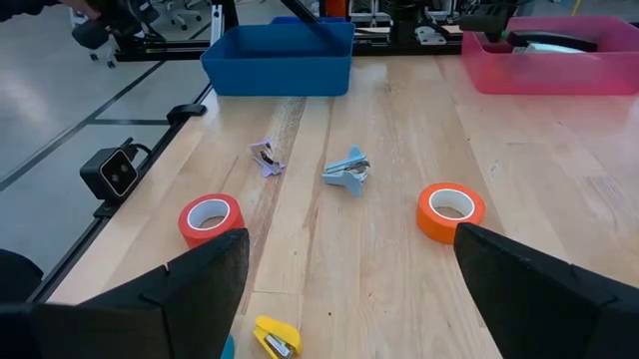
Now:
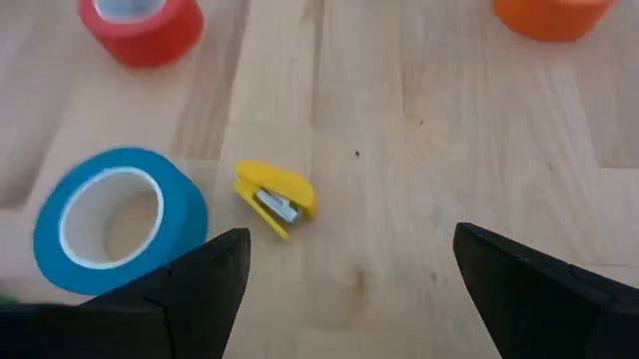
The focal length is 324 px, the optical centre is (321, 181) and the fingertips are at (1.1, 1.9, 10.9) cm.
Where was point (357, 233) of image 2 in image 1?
out of view
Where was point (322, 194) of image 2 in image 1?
[306, 339]
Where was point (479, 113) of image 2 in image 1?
[406, 288]
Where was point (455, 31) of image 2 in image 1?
[393, 235]
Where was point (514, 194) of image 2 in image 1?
[426, 343]
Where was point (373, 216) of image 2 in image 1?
[337, 356]
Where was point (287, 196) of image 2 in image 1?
[284, 340]
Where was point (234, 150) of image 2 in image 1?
[255, 309]
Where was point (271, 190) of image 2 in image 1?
[275, 335]
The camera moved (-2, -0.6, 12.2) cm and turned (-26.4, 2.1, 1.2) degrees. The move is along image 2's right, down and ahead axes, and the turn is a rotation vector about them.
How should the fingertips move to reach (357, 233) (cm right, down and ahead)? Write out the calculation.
Same point in image 1: out of view, so can't triangulate
Depth by eye ≈ 14.7 cm
Right of the camera = (x − centre x) × depth / focal length = (357 − 321) × 14.7 / 324 = 1.6 cm
Down from the camera = (y − centre y) × depth / focal length = (233 − 181) × 14.7 / 324 = 2.4 cm
From the fingertips = (right, down, depth) − fingertips = (1.6, 2.4, 14.7) − (1.1, 1.9, 10.9) = (0.5, 0.5, 3.8) cm
Between the fingers? no
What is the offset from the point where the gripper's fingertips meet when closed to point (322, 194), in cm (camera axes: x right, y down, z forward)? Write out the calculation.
Same point in image 1: (306, 339)
Lens distortion: small
Without the rotation = (306, 339) rotated by (26.4, -2.1, -1.2) degrees = (298, 179)
Parallax in x = 298 − 322 = -24 px
Pixels from centre = 298 − 321 = -23 px
Depth = (focal length × move right − pixels from centre × move ahead) / parallax = (324 × (-2) − (-23) × 12.2) / (-24) = (-648 − (-280.6)) / (-24) = -367.4 / (-24) = 15.3 cm
Right of the camera = (x − centre x) × depth / focal length = (322 − 321) × 15.3 / 324 = 0.0 cm
Down from the camera = (y − centre y) × depth / focal length = (194 − 181) × 15.3 / 324 = 0.6 cm
From the fingertips = (right, down, depth) − fingertips = (0.0, 0.6, 15.3) − (1.1, 1.9, 10.9) = (-1.1, -1.3, 4.4) cm
Between the fingers? no
